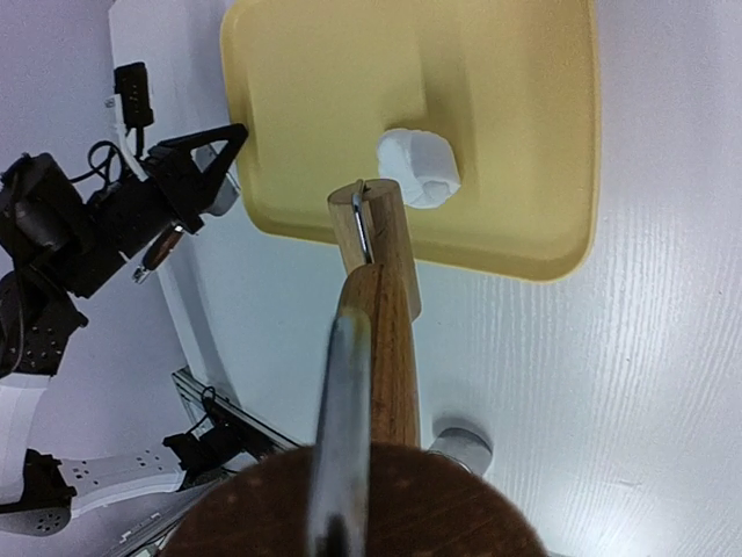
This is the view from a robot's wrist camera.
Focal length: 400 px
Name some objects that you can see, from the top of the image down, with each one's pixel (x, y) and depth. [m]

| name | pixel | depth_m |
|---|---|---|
| yellow tray | [513, 86] | 0.196 |
| white cloth roll | [423, 165] | 0.229 |
| silver metal cylinder | [459, 445] | 0.306 |

